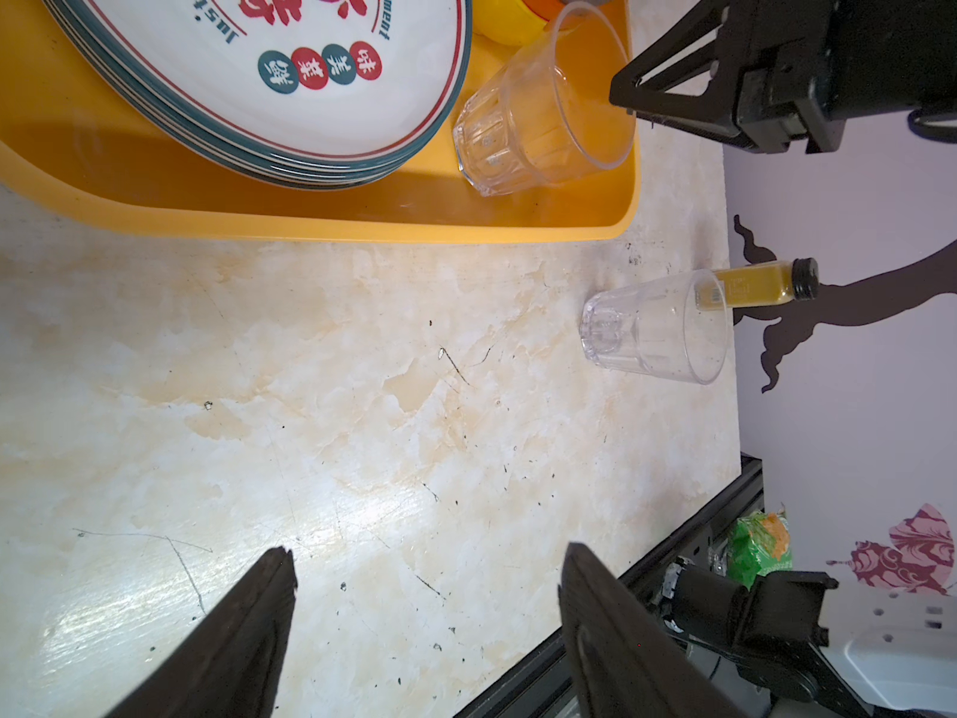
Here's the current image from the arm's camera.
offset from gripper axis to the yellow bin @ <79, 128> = 140 millimeters to the left, 87 millimeters up.
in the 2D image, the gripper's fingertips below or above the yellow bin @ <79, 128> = Below.
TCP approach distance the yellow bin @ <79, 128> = 127 millimeters.
